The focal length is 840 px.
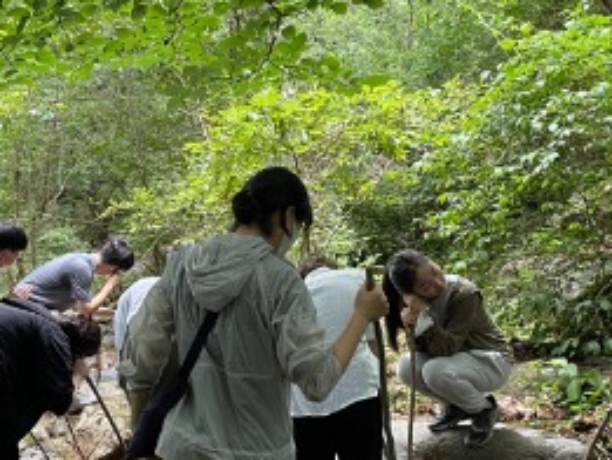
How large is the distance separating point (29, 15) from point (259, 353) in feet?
6.95

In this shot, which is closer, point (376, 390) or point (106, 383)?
point (376, 390)

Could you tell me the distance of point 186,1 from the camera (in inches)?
169

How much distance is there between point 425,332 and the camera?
620 centimetres

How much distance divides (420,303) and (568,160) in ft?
9.65

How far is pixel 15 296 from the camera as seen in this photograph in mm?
5379

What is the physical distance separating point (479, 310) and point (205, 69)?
284cm

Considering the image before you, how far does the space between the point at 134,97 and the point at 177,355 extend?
11.2m

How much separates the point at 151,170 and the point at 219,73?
10.1m

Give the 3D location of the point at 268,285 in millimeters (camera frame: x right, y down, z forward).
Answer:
(-148, 210, 3179)

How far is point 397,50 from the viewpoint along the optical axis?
15036 mm

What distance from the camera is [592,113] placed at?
7.80 m

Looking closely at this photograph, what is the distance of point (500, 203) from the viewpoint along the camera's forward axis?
8169 millimetres

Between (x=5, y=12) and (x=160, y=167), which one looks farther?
(x=160, y=167)

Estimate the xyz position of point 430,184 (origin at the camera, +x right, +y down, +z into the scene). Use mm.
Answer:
(1490, -553, 10474)

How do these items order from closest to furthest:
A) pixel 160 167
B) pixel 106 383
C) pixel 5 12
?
pixel 5 12, pixel 106 383, pixel 160 167

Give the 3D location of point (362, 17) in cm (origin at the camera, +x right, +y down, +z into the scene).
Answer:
(103, -403, 1626)

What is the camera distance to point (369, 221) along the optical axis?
38.6ft

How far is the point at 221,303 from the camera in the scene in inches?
124

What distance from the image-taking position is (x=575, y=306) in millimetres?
8649

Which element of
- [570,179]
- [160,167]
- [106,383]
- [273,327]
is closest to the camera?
[273,327]

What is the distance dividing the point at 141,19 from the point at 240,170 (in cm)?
534

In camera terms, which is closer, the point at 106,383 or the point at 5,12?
the point at 5,12
